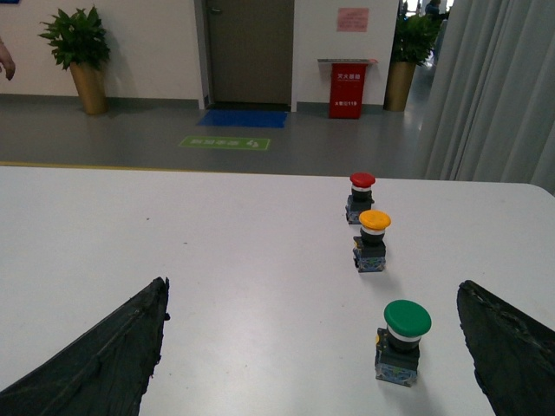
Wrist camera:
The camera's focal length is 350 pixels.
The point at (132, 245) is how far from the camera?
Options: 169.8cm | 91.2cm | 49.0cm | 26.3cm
49.0cm
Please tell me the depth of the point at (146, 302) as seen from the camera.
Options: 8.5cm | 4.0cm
8.5cm
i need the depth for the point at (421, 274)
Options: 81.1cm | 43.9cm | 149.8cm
43.9cm
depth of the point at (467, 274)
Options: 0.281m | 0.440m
0.440m
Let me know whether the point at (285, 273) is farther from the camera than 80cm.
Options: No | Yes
No
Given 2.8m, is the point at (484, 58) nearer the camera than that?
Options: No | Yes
Yes
